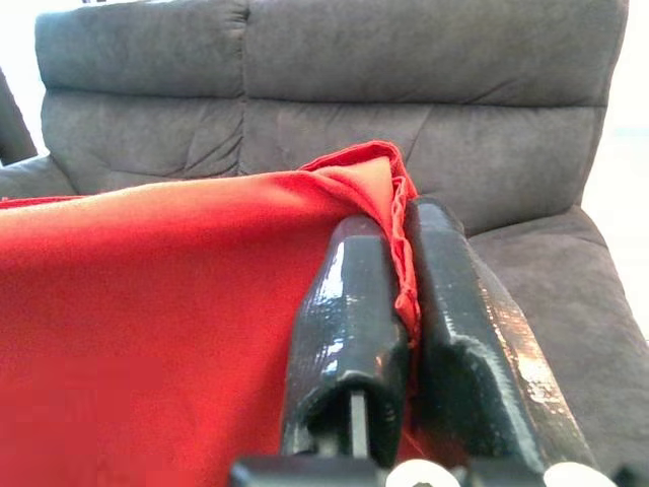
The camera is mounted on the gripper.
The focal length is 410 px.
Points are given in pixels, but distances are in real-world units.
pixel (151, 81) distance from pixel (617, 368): 104 cm
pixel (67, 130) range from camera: 109 cm
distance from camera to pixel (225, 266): 9 cm
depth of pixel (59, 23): 104 cm
